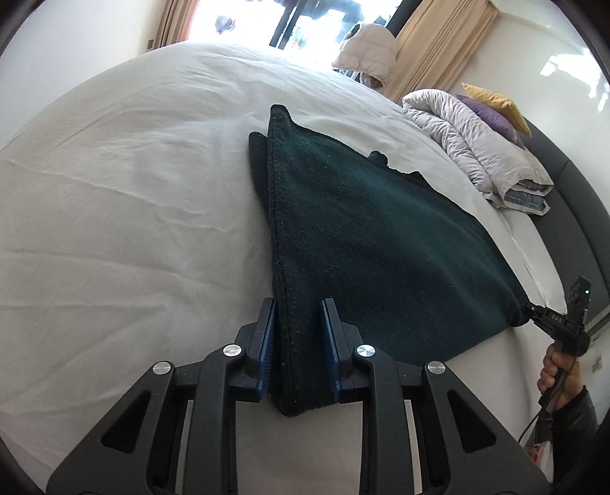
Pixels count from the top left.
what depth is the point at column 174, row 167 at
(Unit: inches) roughly 6.1 inches
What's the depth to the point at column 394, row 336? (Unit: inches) roughly 5.6 inches
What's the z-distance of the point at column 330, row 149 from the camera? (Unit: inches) roughly 10.3 inches
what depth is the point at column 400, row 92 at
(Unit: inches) roughly 72.8 inches
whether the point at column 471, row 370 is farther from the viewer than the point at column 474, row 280 nope
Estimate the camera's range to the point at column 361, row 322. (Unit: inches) roughly 5.3 inches
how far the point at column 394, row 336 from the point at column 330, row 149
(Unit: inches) roughly 8.3 inches
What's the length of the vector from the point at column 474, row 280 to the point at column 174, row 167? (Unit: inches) roughly 14.2 inches
